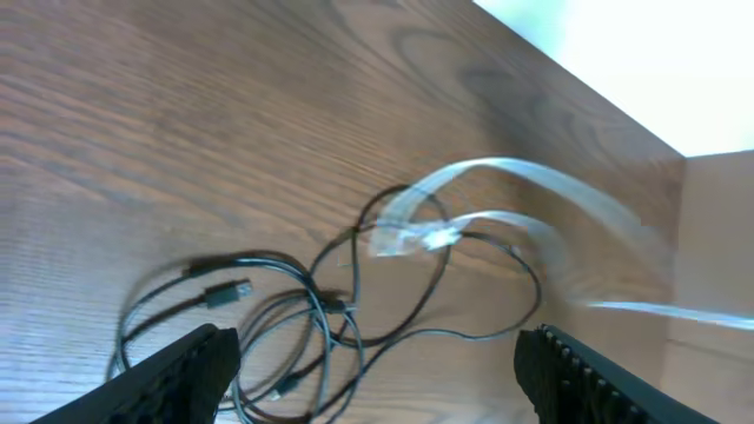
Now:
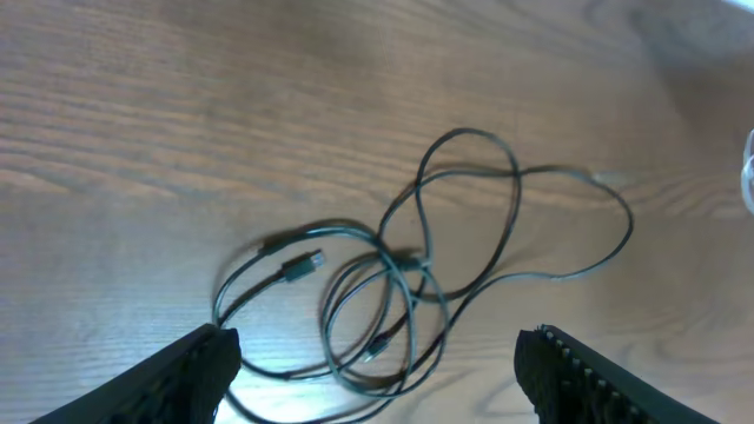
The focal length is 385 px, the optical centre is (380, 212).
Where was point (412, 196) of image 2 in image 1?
[349, 240]
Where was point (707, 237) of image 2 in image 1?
[599, 317]
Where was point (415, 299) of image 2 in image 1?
[333, 342]
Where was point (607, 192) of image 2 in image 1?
[523, 266]
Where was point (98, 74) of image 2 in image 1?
[46, 60]
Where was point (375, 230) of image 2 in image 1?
[307, 268]
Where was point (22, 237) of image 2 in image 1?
out of view
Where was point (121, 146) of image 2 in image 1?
[55, 138]
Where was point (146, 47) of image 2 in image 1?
[108, 45]
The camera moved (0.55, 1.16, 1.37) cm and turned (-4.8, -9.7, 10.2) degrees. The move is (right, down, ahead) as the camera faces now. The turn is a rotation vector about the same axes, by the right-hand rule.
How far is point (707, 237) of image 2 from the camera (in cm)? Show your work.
Match in image 1: (599, 317)
Lens distortion: small
Without the rotation = (599, 317) rotated by (4.8, 9.7, -10.2) degrees = (705, 243)
Parallax in y = 243 - 237 = 6 px, too small to triangulate
Depth ≈ 59.2 cm
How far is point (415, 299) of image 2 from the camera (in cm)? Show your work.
Match in image 1: (333, 342)
Lens distortion: small
Without the rotation = (333, 342) rotated by (4.8, 9.7, -10.2) degrees = (419, 307)
Parallax in y = 307 - 299 = 8 px, too small to triangulate
Depth ≈ 38.9 cm
